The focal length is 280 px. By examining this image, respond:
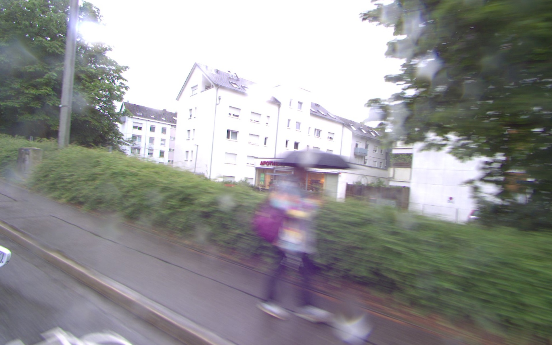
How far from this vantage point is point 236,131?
37.0 meters

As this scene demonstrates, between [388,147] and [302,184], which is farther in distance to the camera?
[388,147]

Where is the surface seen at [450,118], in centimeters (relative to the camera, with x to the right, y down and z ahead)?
(264, -91, 432)

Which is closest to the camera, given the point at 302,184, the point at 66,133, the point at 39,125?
the point at 302,184

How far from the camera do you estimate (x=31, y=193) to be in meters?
7.62

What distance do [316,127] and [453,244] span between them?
144ft

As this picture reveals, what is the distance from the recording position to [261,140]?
129 ft

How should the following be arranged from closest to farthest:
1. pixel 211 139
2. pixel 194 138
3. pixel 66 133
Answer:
pixel 66 133
pixel 211 139
pixel 194 138

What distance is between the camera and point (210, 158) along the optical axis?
34.7 metres

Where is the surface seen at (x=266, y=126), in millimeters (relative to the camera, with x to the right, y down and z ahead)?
(-1465, -7208, 39887)

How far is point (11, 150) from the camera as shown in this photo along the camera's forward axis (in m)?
10.6

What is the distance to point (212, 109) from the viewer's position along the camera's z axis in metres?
34.7

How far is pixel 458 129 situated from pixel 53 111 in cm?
2456

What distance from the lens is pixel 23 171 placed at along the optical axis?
9829mm

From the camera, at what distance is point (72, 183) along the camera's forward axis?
290 inches

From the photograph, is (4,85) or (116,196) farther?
(4,85)

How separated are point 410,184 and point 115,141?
25.9 metres

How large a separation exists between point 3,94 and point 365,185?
2677 cm

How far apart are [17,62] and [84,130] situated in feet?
20.6

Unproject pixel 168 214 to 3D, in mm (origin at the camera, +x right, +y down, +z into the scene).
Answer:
(-2061, 627, 5364)

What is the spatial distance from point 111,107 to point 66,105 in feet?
42.2

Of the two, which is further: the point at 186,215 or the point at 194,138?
the point at 194,138

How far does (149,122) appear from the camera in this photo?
66.8 metres
